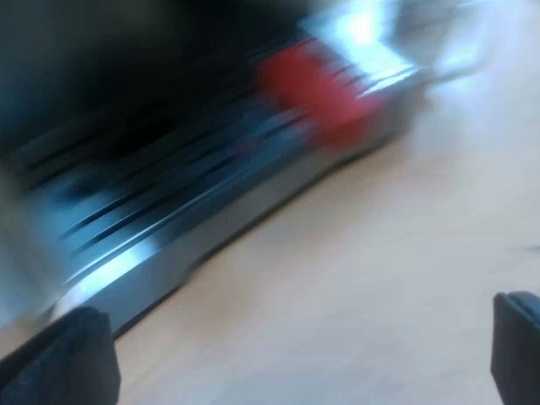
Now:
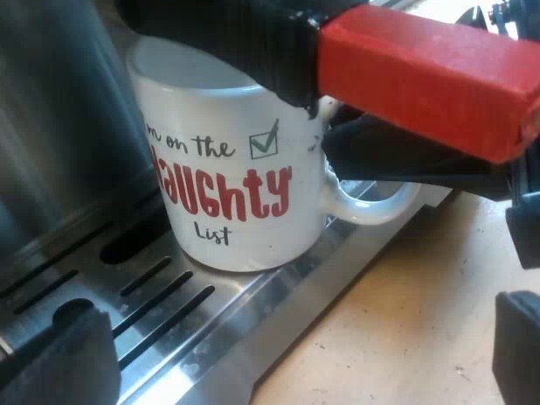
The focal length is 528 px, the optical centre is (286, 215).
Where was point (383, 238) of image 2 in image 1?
[308, 173]
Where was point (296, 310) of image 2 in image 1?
[233, 216]
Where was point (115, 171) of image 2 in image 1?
[111, 90]
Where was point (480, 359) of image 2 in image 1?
[355, 267]
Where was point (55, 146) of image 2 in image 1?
[69, 66]
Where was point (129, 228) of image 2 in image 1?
[118, 137]
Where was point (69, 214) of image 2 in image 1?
[73, 118]
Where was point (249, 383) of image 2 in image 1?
[193, 259]
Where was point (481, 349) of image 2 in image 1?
[357, 261]
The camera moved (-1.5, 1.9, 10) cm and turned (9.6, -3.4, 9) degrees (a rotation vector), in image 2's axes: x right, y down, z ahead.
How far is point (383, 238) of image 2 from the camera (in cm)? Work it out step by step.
Same point in image 1: (308, 173)
Lens distortion: small
Without the rotation = (308, 173) rotated by (-9.6, 3.4, -9) degrees = (340, 256)
Disparity in x = 340 − 383 = -43 px
Pixels from centre = 340 − 286 = 54 px
Depth = (focal length × move right − pixels from centre × move ahead) ÷ disparity = (528 × (-1.5) − 54 × 10) ÷ (-43) = (-792 − 540) ÷ (-43) = -1332 ÷ (-43) = 31.0 cm
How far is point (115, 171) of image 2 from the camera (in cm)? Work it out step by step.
Same point in image 1: (111, 90)
Lens distortion: small
Without the rotation = (111, 90) rotated by (-9.6, 3.4, -9) degrees = (138, 207)
Disparity in y = 207 − 171 = 36 px
Pixels from centre = 207 − 215 = -8 px
Depth = (focal length × move down − pixels from centre × move ahead) ÷ disparity = (528 × 1.9 − (-8) × 10) ÷ 36 = (1003.2 − (-80)) ÷ 36 = 1083.2 ÷ 36 = 30.1 cm
